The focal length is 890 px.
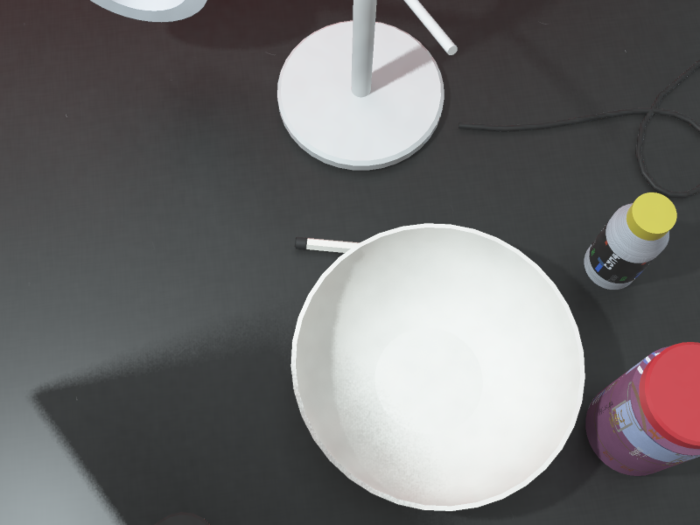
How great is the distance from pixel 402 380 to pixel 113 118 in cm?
32.0

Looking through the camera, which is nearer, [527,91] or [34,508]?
[34,508]

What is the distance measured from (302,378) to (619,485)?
0.788 feet

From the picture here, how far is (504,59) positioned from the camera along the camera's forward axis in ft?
2.479

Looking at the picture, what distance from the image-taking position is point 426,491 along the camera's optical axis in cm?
59.9

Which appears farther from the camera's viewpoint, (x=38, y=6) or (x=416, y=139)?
(x=38, y=6)

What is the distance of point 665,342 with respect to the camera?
26.45 inches

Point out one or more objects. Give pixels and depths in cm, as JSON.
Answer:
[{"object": "bowl", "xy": [437, 367], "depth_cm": 65.9}, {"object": "bottle", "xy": [630, 241], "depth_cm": 61.3}]

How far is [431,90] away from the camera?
0.728 metres

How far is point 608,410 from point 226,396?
27.0 centimetres

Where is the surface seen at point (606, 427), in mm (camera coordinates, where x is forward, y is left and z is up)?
(596, -172, -110)

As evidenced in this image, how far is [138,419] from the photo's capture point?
2.122 feet

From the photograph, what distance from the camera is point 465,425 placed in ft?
2.112

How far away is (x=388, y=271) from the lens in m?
0.656

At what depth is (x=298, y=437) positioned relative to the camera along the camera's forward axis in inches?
25.35

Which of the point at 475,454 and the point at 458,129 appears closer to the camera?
the point at 475,454

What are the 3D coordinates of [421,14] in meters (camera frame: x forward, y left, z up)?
(0.518, -0.041, 0.144)

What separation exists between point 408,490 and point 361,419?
2.59 inches
